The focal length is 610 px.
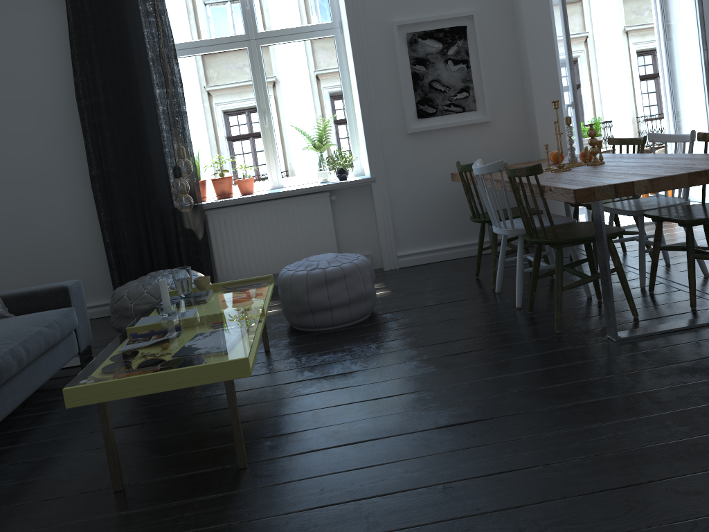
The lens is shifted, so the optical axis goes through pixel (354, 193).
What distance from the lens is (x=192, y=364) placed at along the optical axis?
8.99m

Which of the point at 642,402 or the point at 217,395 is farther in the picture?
the point at 217,395

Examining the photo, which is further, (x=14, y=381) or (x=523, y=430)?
(x=14, y=381)

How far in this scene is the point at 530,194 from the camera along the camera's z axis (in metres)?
3.09

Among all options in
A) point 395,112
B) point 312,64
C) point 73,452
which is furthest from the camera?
point 312,64

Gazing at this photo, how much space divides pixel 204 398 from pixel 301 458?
84cm

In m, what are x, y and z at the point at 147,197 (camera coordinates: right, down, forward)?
(-1.58, 0.03, 4.66)

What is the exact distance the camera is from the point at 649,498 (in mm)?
1609

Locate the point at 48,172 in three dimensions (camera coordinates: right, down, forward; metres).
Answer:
(-2.38, -0.16, 4.73)

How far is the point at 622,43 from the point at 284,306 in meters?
12.3

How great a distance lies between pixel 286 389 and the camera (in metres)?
2.75

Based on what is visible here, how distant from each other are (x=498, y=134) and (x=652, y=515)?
12.1ft

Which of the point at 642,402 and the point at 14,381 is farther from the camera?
the point at 14,381

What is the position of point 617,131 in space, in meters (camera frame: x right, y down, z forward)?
(5.84, -1.38, 13.56)

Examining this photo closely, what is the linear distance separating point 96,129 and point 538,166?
332cm

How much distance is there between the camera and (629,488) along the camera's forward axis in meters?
1.67

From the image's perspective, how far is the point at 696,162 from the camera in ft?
9.60

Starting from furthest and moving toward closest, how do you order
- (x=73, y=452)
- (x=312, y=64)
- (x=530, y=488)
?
(x=312, y=64) > (x=73, y=452) > (x=530, y=488)

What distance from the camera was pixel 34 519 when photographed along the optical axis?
1.96m

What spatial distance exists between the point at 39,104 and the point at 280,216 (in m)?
2.03

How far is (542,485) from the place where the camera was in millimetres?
1736

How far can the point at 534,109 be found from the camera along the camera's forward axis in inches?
189

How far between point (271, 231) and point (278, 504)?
3169mm
